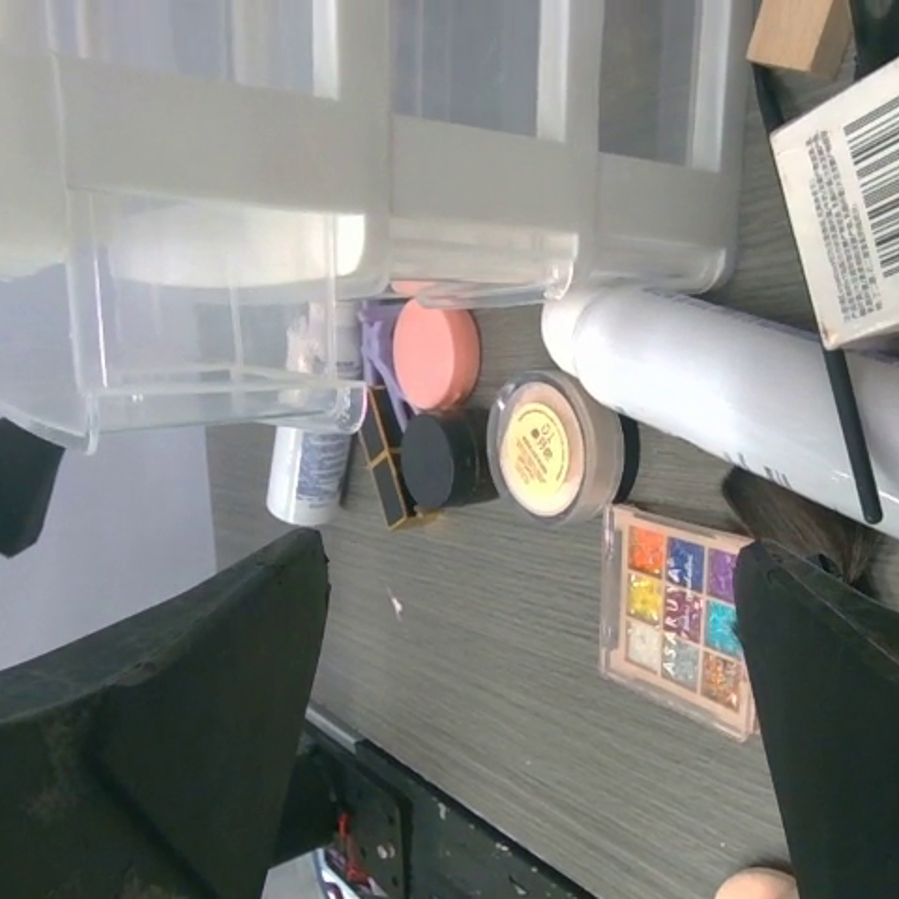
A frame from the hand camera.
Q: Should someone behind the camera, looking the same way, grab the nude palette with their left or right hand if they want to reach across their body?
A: left
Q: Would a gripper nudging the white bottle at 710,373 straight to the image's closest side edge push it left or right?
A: right
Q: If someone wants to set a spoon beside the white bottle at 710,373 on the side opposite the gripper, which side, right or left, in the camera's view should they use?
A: right
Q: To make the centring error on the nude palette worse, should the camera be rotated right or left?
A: left
